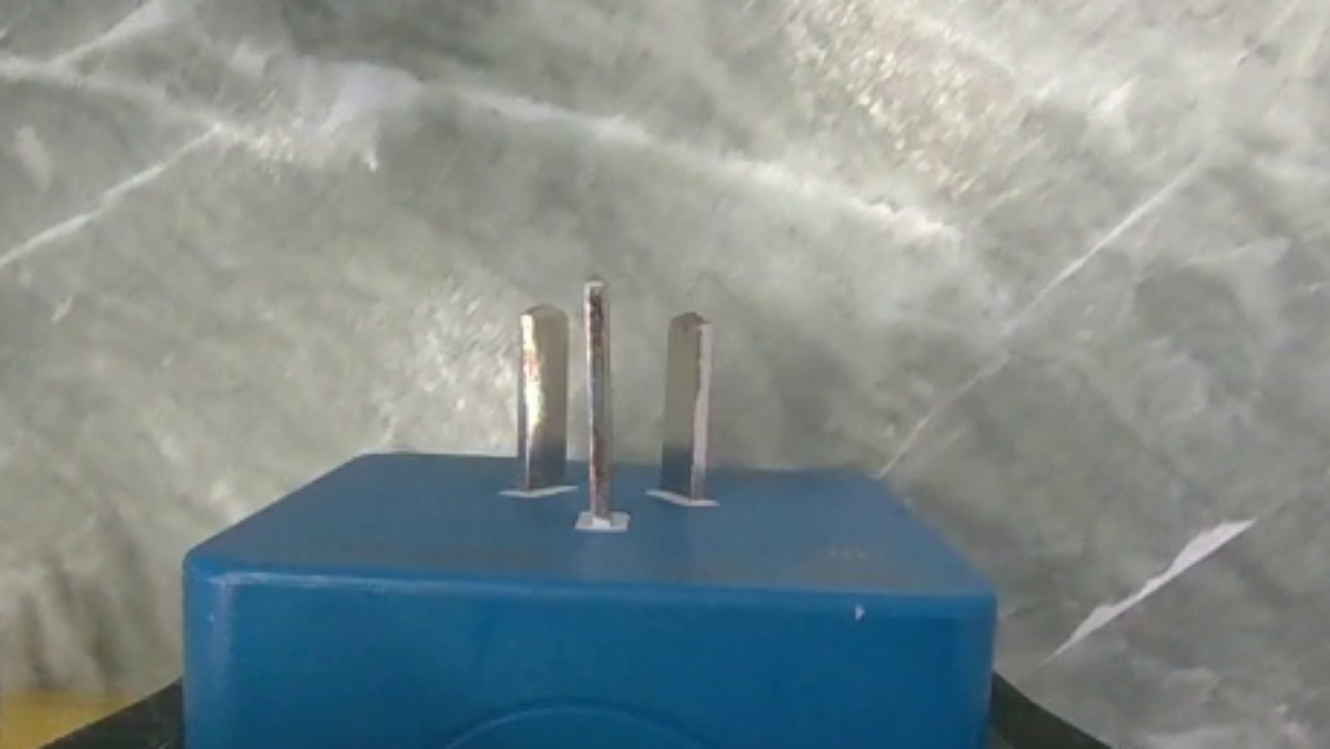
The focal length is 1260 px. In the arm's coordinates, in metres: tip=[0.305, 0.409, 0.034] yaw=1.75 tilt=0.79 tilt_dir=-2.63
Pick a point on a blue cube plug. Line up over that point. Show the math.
Blue cube plug: pixel (565, 594)
Where the gripper would land: (662, 589)
Offset right in the image ≈ 0.019 m, after correcting for the viewing angle (in raw pixels, the point is left of the landing spot)
Offset up in the image ≈ 0.018 m
Image right, in the arm's axes = (cos(yaw), sin(yaw)) = (cos(1.75), sin(1.75)) = (-0.178, 0.984)
Image up, in the arm's axes = (-sin(yaw), cos(yaw)) = (-0.984, -0.178)
Move = offset right · image right + offset up · image up = 0.019 · (-0.178, 0.984) + 0.018 · (-0.984, -0.178) = (-0.021, 0.015) m
Target = tip + move = (0.305, 0.409) + (-0.021, 0.015) = (0.284, 0.424) m
Length of the move = √((-0.021)² + 0.015²) = 0.026 m
Lined up before the move (within 0.02 m)? 0.026 ≥ 0.02, so no
